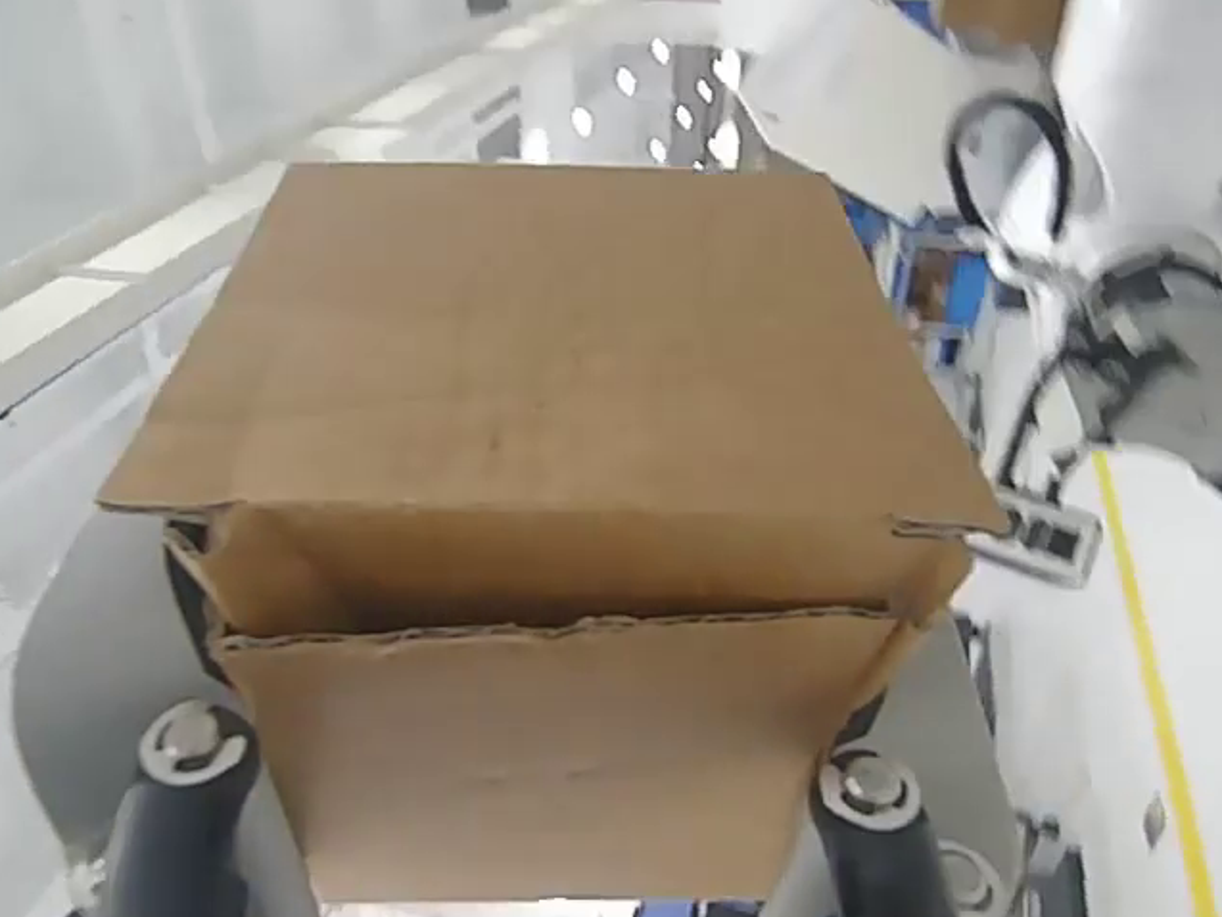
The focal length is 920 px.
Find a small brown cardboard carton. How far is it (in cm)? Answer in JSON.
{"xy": [557, 503], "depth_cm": 8.2}
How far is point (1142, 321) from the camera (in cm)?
37.1
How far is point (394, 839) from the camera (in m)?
0.119
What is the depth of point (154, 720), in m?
0.091
